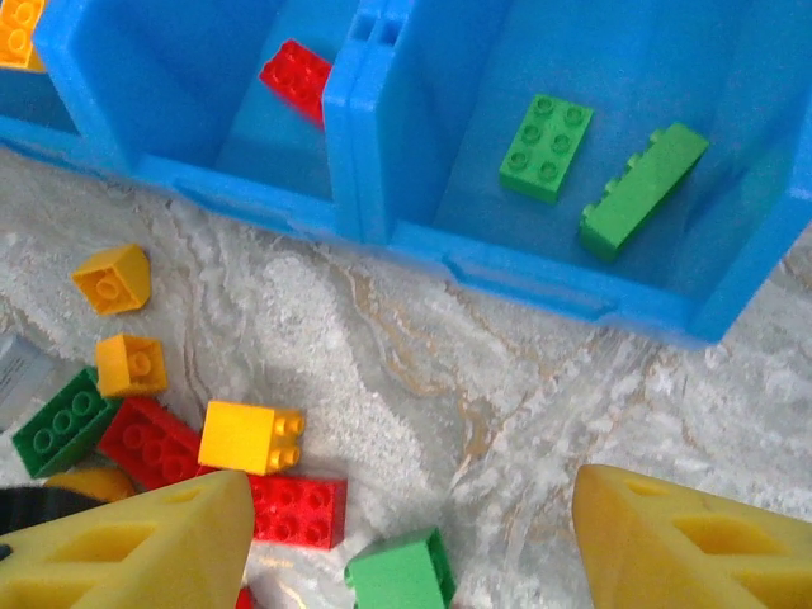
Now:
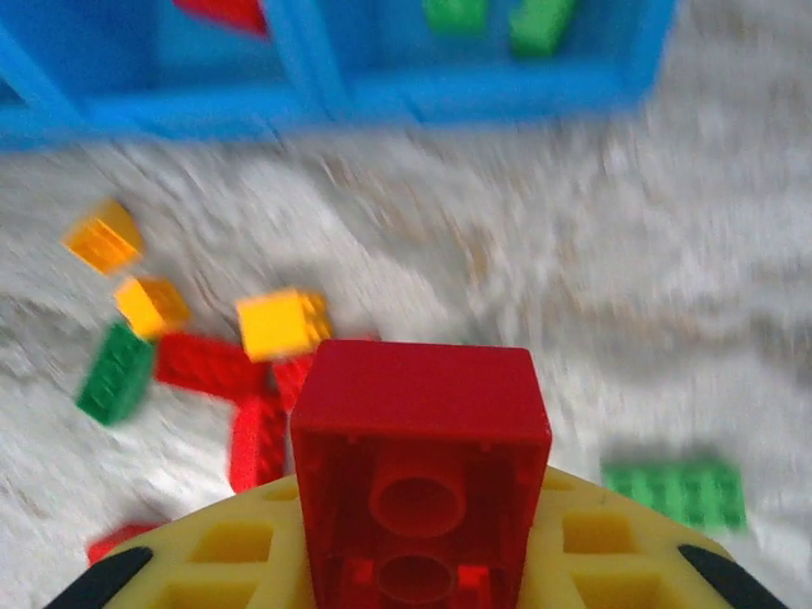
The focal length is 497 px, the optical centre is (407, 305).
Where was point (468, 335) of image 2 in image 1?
[441, 520]
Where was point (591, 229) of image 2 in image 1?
[612, 450]
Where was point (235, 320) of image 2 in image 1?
[206, 407]
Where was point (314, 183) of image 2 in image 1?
[335, 295]
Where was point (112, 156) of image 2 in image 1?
[156, 202]
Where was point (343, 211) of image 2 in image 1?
[354, 334]
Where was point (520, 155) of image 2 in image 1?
[557, 342]
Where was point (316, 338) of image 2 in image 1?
[274, 462]
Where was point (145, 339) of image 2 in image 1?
[106, 398]
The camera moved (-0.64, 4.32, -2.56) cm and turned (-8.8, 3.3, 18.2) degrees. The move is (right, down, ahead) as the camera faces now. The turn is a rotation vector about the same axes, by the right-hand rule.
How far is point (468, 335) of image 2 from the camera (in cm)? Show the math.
Same point in image 1: (441, 520)
Lens distortion: small
With the camera's turn undone = (441, 520) rotated by (8.8, -3.3, -18.2) degrees = (462, 419)
Shift in y = 419 - 335 = 84 px
Pixels from centre = 419 - 305 = 114 px
Depth = (focal length * move down - pixels from centre * move ahead) / shift = (497 * 4.32 - 114 * (-2.56)) / 84 = (2147.04 - (-291.84)) / 84 = 2438.88 / 84 = 29.0 cm
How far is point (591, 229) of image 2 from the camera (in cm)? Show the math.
Same point in image 1: (612, 450)
Lens distortion: small
With the camera's turn undone = (612, 450) rotated by (8.8, -3.3, -18.2) degrees = (597, 306)
Shift in y = 306 - 229 = 77 px
Pixels from centre = 306 - 305 = 1 px
Depth = (focal length * move down - pixels from centre * move ahead) / shift = (497 * 4.32 - 1 * (-2.56)) / 77 = (2147.04 - (-2.56)) / 77 = 2149.6 / 77 = 27.9 cm
